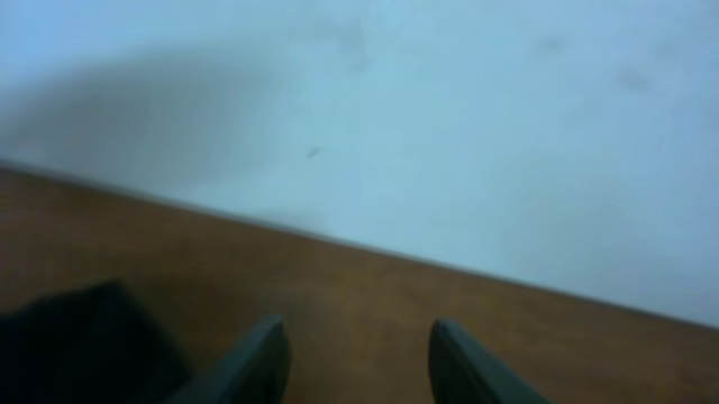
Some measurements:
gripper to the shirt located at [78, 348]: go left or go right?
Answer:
left
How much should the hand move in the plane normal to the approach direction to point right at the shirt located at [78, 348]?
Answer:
left by 10.2 cm, down by 3.4 cm
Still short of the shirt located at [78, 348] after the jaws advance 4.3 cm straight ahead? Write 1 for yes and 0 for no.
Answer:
0
